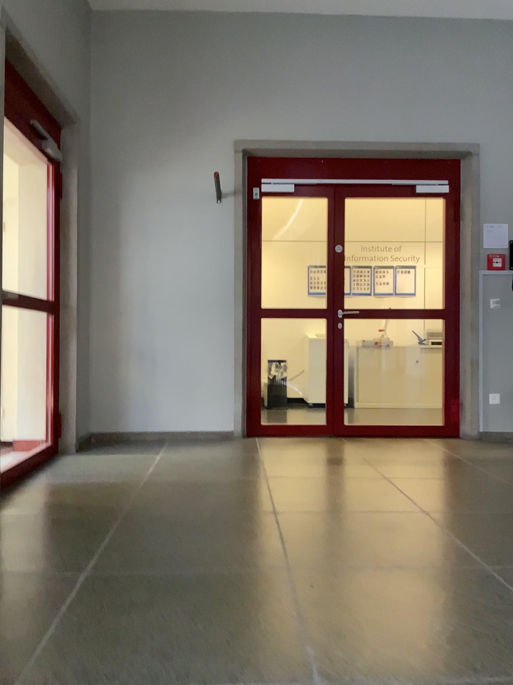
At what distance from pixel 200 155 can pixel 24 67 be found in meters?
1.89

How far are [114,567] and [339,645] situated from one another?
0.88 meters

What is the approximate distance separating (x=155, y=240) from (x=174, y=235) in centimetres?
16

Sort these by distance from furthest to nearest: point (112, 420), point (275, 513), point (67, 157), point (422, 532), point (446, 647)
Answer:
point (112, 420)
point (67, 157)
point (275, 513)
point (422, 532)
point (446, 647)

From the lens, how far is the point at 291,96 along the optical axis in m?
4.92

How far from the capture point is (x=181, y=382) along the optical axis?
4.71 meters

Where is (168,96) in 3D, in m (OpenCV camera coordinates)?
(-0.74, -2.03, 4.82)

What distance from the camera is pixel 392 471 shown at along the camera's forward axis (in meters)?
3.54

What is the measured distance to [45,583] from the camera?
1886 mm

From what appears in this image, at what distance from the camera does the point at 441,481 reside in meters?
3.25

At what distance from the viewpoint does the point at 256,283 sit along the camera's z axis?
4812 mm

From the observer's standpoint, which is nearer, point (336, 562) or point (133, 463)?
point (336, 562)

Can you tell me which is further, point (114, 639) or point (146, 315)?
point (146, 315)

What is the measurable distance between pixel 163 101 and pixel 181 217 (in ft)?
3.32

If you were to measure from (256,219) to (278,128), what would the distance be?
79cm

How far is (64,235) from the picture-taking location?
4.13 m

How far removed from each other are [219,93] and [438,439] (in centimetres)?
345

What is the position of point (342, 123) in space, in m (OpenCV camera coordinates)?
(0.74, -1.82, 4.86)

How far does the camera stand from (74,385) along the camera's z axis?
4.28 m

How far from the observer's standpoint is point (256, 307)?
4.81 meters

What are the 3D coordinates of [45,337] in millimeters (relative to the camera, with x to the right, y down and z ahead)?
(-1527, 15, 4113)

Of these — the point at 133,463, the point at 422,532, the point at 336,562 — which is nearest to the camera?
the point at 336,562
